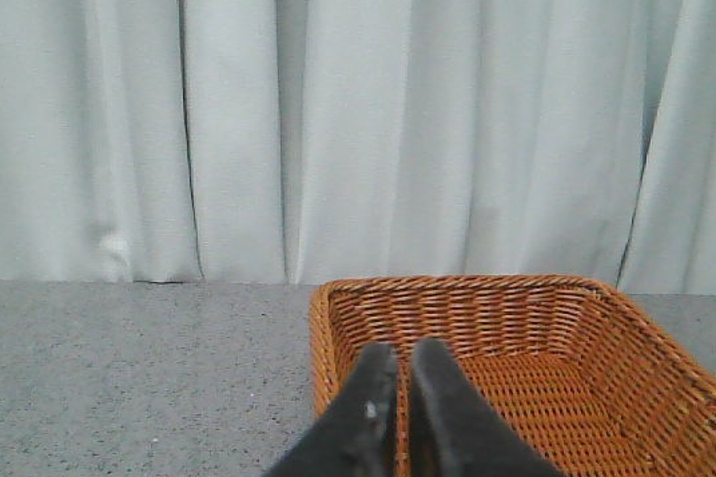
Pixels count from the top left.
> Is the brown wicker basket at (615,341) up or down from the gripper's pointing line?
down
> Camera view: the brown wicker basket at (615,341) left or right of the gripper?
right
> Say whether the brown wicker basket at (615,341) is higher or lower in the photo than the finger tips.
higher
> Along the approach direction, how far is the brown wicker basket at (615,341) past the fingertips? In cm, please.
32.9
